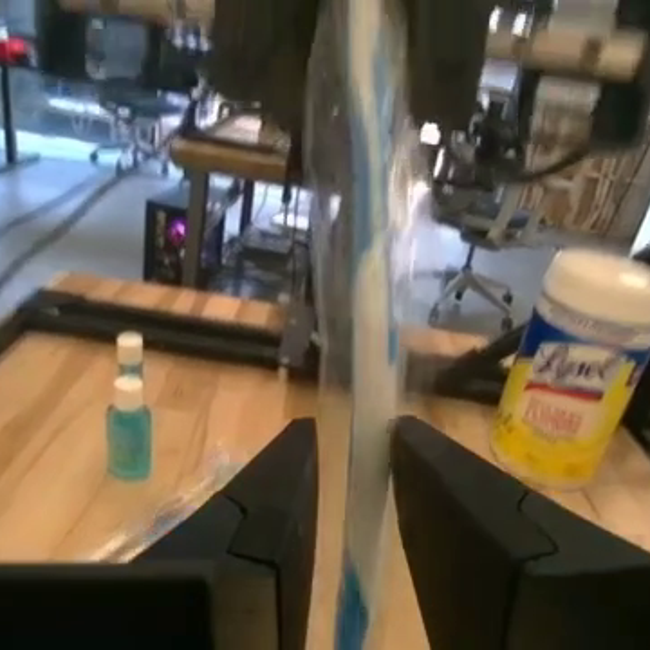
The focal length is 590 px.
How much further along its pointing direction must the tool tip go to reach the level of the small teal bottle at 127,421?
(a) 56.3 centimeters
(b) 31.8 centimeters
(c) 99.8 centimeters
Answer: b
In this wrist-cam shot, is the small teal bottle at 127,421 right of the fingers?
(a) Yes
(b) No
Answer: b
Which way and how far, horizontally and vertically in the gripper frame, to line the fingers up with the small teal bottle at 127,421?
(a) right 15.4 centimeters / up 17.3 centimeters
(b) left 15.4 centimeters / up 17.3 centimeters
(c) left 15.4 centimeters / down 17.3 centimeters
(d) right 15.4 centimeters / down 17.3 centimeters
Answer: c
